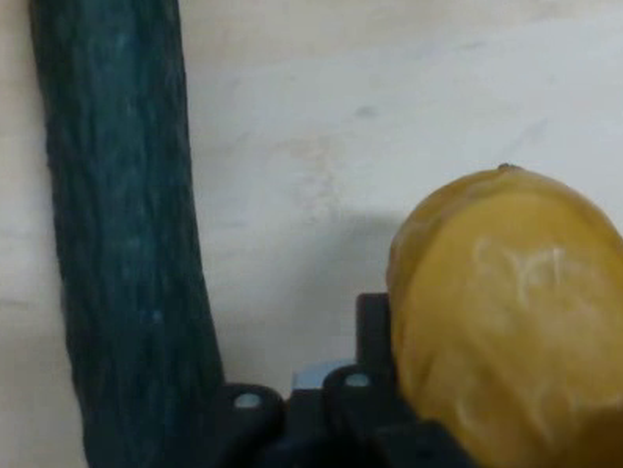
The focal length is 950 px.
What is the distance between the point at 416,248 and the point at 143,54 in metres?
0.105

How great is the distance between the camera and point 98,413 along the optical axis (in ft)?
0.724

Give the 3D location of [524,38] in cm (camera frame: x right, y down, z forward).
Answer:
(6.0, -5.5, 26.7)

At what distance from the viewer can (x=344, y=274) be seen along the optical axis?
248 millimetres

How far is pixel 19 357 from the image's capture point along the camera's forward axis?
0.791ft

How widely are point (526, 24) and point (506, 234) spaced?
132mm

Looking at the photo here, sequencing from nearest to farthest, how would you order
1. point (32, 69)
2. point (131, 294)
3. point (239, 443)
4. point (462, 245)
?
point (239, 443), point (462, 245), point (131, 294), point (32, 69)

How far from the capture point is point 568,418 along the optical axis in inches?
5.68

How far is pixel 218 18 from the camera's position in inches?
10.53

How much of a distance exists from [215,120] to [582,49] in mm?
105

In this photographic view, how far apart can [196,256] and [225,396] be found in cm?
9.3

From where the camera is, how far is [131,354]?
220 mm

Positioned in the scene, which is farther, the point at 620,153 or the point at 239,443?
the point at 620,153

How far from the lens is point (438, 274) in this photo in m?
0.155

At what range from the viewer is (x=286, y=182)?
254mm

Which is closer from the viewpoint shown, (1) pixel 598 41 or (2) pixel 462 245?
(2) pixel 462 245

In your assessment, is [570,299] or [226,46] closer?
[570,299]

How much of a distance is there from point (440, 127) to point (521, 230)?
0.108 m

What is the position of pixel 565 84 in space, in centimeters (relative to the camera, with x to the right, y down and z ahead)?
(7.1, -4.2, 26.4)

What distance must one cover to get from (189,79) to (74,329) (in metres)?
0.077

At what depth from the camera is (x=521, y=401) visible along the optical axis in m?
0.145

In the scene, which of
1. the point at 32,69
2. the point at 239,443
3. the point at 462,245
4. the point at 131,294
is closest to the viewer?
the point at 239,443

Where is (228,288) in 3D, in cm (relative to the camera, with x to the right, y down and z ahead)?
(-2.1, 1.4, 24.5)
